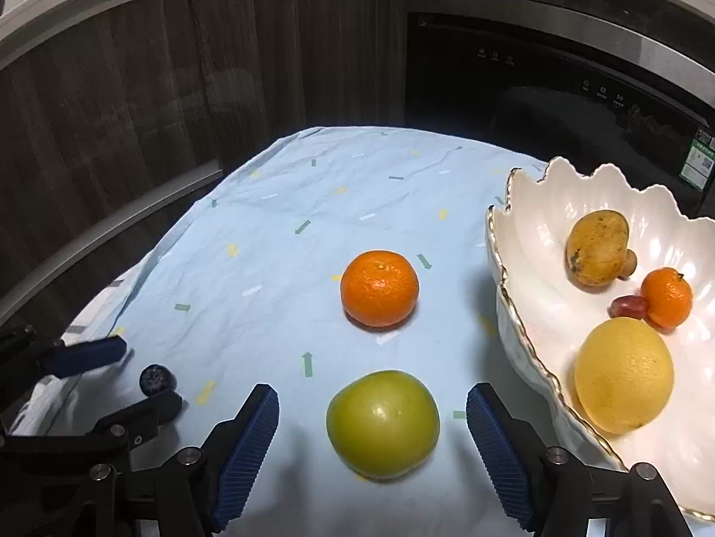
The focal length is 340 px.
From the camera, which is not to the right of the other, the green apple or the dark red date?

the green apple

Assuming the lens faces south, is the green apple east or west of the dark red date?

east

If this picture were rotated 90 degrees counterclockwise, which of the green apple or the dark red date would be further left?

the dark red date

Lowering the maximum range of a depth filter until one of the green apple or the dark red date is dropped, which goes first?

the dark red date

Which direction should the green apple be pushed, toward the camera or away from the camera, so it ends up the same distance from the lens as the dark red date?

away from the camera

